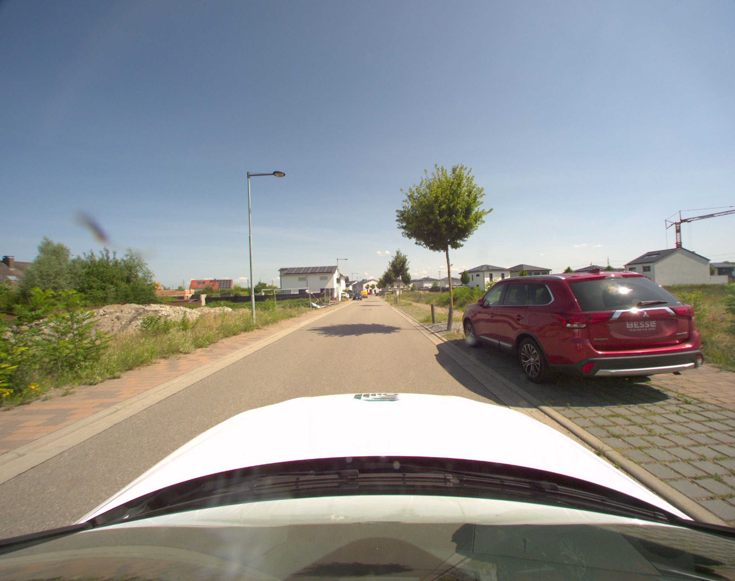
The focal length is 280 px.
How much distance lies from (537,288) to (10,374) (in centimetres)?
788

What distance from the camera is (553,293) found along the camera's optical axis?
3.95m

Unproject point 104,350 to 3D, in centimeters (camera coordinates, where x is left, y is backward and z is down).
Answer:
(545, -560, 124)

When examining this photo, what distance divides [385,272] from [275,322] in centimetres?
3439

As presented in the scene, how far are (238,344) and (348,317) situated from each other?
8.74m

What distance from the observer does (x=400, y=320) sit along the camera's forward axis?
14.1 meters

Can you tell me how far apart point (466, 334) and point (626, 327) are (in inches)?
155

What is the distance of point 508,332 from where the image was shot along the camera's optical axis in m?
4.96

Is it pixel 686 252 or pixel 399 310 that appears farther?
pixel 686 252

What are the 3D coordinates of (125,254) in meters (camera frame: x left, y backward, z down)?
(38.20, -42.57, -5.23)

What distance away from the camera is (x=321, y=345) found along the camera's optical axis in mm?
7635

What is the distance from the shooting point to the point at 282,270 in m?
60.7

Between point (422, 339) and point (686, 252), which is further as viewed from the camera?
point (686, 252)

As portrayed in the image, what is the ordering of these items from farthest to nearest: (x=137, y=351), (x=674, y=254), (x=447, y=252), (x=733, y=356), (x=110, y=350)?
1. (x=674, y=254)
2. (x=447, y=252)
3. (x=137, y=351)
4. (x=110, y=350)
5. (x=733, y=356)

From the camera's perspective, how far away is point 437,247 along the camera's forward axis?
1031cm

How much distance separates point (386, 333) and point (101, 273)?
43239 millimetres

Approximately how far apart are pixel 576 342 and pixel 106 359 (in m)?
8.18

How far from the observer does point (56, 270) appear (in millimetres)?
29805

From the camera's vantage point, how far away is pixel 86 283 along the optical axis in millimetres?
33751

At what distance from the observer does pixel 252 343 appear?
8.14m

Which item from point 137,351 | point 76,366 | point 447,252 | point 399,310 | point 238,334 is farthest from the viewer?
point 399,310

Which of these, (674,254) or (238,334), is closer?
(238,334)

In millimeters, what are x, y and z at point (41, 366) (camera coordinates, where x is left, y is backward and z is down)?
(5202, -4318, 1200)
